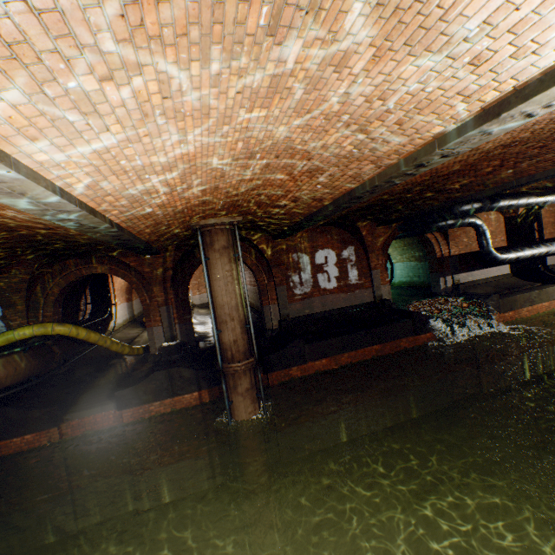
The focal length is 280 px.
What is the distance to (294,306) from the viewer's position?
13.1 meters

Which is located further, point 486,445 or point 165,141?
point 486,445

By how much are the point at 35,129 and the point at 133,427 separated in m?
9.85

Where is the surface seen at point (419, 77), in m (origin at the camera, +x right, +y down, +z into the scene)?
(1.28, -1.80, 2.50)

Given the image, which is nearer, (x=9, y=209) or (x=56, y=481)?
(x=9, y=209)

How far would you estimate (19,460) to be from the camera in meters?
8.47

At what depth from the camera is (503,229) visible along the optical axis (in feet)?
54.1

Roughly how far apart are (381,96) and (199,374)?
374 inches

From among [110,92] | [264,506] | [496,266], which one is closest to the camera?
[110,92]

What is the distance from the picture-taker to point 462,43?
2.13 meters

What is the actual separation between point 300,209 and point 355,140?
11.6ft

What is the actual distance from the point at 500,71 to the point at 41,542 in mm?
14963

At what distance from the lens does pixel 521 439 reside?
11.0 metres

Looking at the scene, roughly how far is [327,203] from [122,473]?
10911mm

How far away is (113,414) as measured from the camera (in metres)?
9.30

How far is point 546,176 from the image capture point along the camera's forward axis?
21.4 ft

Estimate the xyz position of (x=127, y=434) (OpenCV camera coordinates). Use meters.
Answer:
(-4.98, 5.21, 9.24)

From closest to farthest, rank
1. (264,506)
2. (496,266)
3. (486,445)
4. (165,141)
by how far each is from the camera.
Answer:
1. (165,141)
2. (264,506)
3. (486,445)
4. (496,266)

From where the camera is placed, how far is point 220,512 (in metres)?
9.34

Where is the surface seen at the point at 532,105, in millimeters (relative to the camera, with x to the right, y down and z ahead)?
(2390, -1616, 2605)

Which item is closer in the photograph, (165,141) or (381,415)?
(165,141)

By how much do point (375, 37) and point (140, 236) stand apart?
6.48m

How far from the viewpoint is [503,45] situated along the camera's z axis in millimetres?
2127
